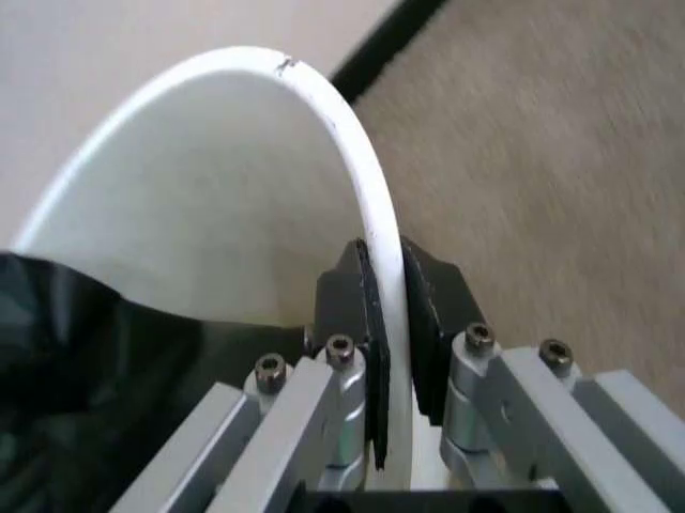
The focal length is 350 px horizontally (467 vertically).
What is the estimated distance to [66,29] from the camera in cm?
29.1

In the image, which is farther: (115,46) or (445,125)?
(445,125)

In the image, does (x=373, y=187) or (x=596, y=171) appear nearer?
(x=373, y=187)

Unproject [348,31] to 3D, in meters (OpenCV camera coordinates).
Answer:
(0.009, -0.214, 0.433)

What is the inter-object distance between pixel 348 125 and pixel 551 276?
0.953 ft

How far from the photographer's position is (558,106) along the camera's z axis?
388mm

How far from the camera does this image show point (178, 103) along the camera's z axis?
167 mm

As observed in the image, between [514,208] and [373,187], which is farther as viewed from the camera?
[514,208]

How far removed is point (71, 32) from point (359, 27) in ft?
0.990

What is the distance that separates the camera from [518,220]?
36.9cm

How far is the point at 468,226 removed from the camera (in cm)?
39.0

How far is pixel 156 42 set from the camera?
0.331m

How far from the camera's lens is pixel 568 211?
1.151 ft

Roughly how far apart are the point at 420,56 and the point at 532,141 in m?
0.177

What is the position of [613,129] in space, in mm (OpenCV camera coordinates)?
(281, -101, 355)

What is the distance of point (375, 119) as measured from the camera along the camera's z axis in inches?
18.77

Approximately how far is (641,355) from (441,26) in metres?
0.374
